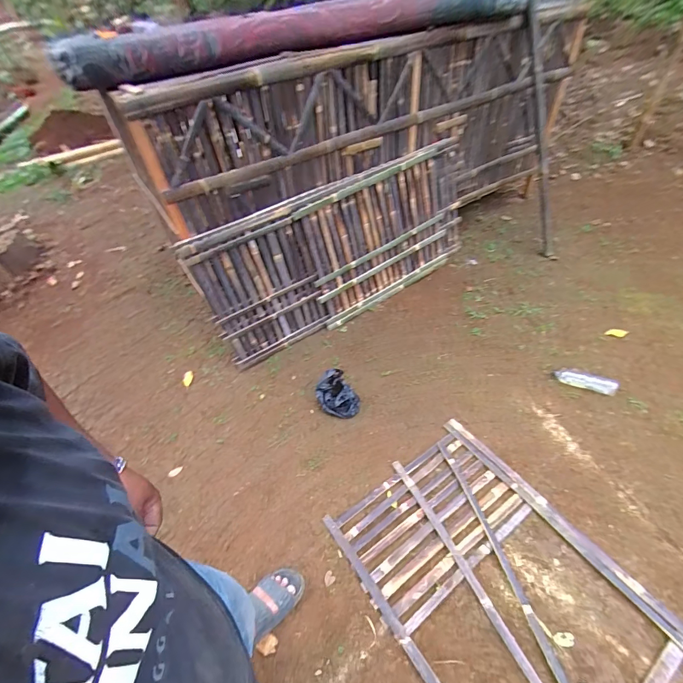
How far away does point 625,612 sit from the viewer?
1.01 meters

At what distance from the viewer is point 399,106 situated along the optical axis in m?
1.63

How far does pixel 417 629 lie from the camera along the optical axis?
1.01 m

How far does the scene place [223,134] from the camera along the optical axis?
145.6 cm

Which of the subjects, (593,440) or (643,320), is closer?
(593,440)

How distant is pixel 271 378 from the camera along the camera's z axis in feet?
5.69

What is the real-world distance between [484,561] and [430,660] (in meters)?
0.31

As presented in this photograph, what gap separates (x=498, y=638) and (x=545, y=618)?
15.5cm

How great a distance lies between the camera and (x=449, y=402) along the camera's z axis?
1.54 metres

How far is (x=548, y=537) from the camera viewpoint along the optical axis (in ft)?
3.78

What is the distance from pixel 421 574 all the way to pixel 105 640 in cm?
116.0

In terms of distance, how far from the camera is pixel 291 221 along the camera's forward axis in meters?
1.62

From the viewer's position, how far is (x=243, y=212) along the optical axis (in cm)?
161.5

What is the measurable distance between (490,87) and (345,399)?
1842 mm

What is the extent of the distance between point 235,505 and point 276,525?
0.603 ft

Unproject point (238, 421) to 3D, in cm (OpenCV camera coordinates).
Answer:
(-46.3, 36.0, 158.2)

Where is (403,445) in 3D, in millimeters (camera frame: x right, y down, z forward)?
(249, 422, 1417)

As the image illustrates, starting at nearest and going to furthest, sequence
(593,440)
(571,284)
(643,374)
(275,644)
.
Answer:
(275,644) < (593,440) < (643,374) < (571,284)

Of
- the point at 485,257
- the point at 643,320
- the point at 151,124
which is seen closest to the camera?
the point at 151,124

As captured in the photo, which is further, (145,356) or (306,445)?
(145,356)

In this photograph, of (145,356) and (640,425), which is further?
(145,356)

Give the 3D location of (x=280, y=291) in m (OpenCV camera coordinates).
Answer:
(-0.302, -0.245, 1.735)

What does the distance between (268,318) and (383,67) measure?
1.19m
